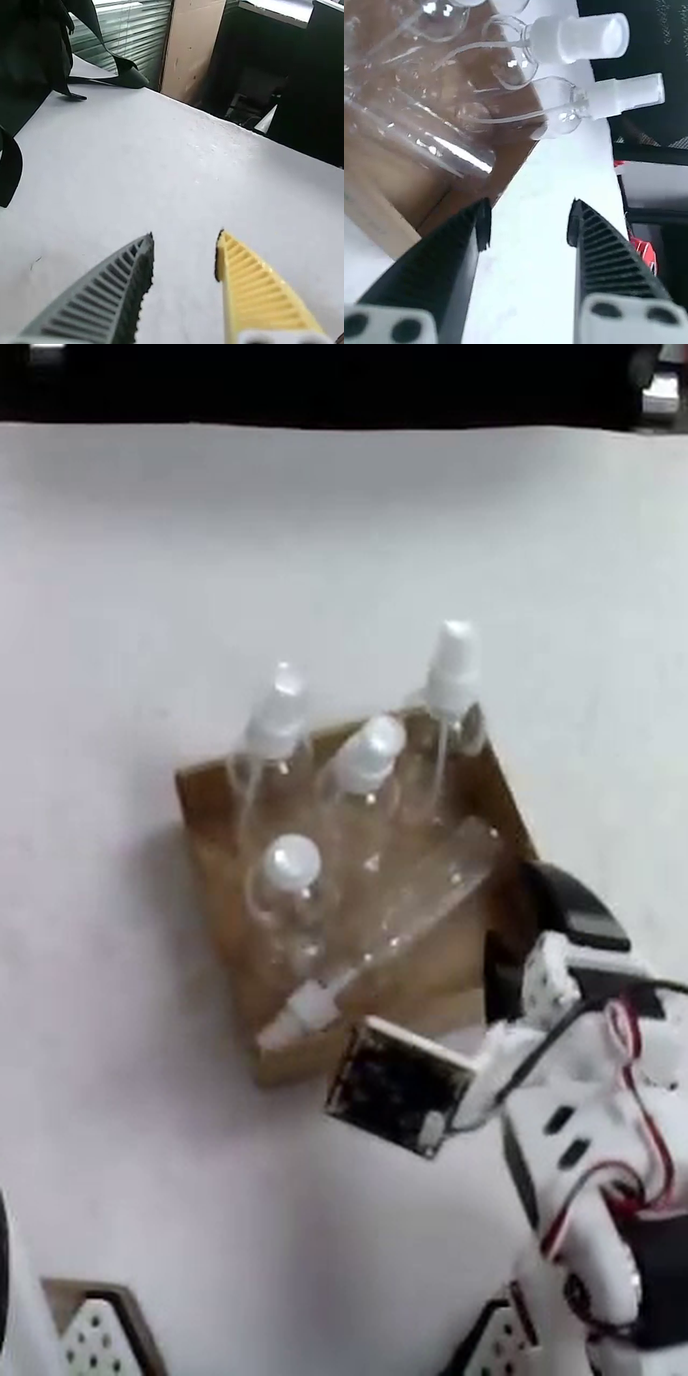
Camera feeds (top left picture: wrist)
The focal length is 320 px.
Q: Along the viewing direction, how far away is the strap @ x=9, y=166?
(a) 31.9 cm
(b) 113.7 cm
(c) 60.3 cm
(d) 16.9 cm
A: a
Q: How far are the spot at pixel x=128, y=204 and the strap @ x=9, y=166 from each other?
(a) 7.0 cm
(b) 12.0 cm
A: b
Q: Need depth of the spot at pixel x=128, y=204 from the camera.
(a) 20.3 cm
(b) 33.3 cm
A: b
